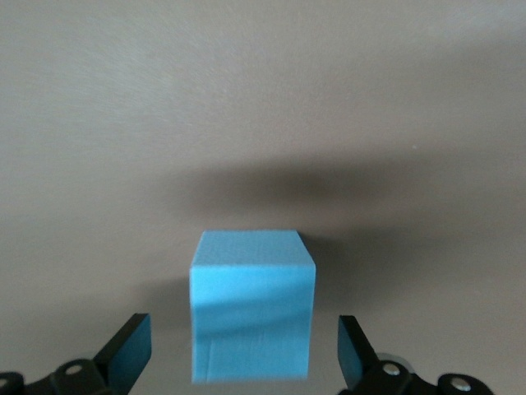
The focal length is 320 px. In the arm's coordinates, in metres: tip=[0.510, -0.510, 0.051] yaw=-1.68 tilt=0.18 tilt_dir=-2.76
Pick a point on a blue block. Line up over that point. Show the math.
Blue block: pixel (253, 318)
Spot straight below the gripper: (245, 321)
Error right in the image ≈ 0.004 m
Error up in the image ≈ 0.013 m
Image right, in the arm's axes = (cos(yaw), sin(yaw)) = (cos(-1.68), sin(-1.68)) = (-0.109, -0.994)
Image up, in the arm's axes = (-sin(yaw), cos(yaw)) = (0.994, -0.109)
Move = error right × image right + error up × image up = 0.004 × (-0.109, -0.994) + 0.013 × (0.994, -0.109) = (0.012, -0.005) m
New position = tip + move = (0.510, -0.510) + (0.012, -0.005) = (0.522, -0.515) m
Distance to move = √(0.012² + (-0.005)²) = 0.013 m
Lined up before the move (within 0.02 m)? 0.013 < 0.02, so yes
